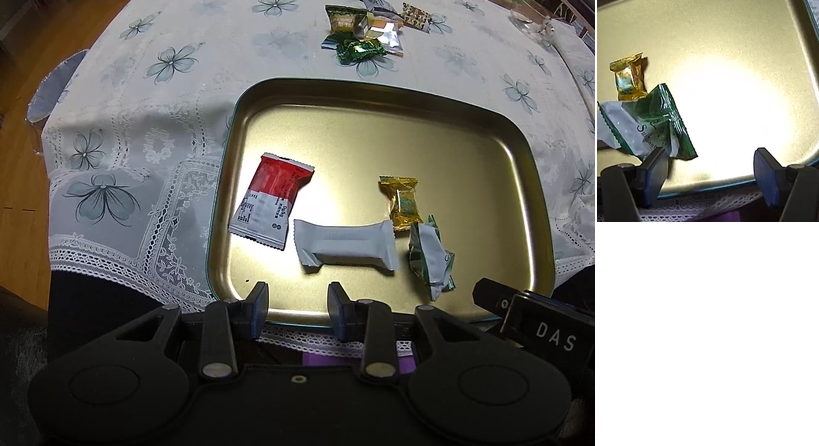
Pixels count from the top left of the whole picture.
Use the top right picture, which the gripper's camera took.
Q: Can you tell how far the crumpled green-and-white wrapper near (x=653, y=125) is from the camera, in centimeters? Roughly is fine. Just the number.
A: 20
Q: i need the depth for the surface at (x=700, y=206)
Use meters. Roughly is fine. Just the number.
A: 0.20
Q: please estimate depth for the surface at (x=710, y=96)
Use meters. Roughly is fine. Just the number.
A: 0.23
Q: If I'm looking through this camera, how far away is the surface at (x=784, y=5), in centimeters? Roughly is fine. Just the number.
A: 23
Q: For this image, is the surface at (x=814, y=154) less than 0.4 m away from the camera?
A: yes
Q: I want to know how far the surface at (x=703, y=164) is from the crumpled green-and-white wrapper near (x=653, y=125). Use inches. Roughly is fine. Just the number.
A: 2
